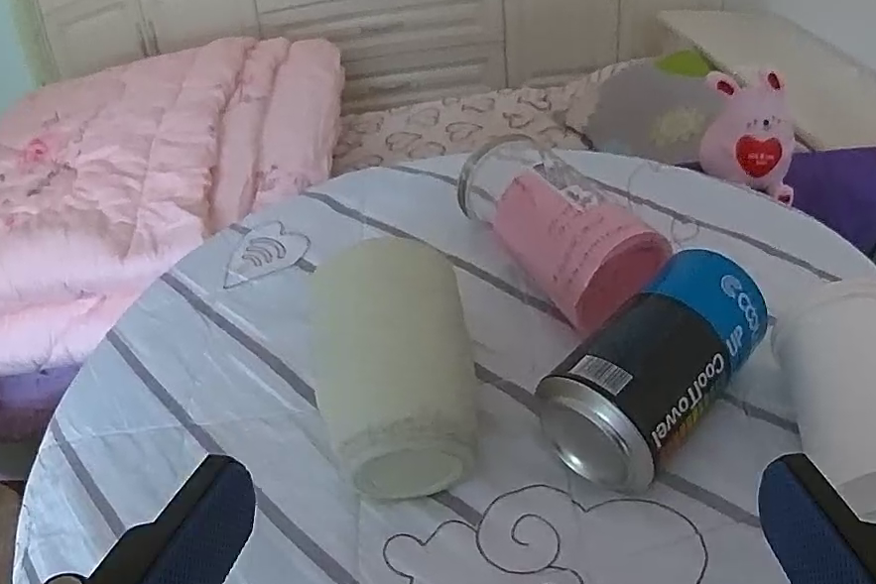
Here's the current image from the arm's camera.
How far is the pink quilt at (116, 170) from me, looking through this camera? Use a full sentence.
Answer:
From the viewpoint of this photo, the pink quilt at (116, 170) is 34.1in away.
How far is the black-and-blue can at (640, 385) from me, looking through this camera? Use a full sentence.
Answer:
From the viewpoint of this photo, the black-and-blue can at (640, 385) is 9.2in away.
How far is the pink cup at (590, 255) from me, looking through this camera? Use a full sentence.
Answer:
From the viewpoint of this photo, the pink cup at (590, 255) is 11.7in away.
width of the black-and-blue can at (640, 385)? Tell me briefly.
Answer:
The true width of the black-and-blue can at (640, 385) is 2.3in.
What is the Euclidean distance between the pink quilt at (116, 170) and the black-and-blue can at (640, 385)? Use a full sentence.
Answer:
A string stretched from the pink quilt at (116, 170) to the black-and-blue can at (640, 385) would measure 38.2in.
